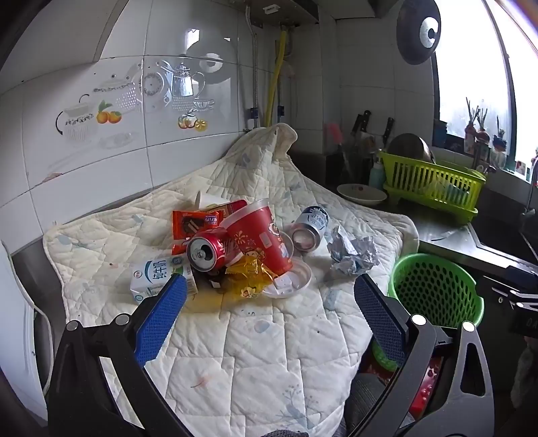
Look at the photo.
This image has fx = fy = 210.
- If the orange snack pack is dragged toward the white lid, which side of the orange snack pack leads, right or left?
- Right.
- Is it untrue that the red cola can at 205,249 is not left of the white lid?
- Yes.
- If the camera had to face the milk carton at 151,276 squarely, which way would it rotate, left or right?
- Left.
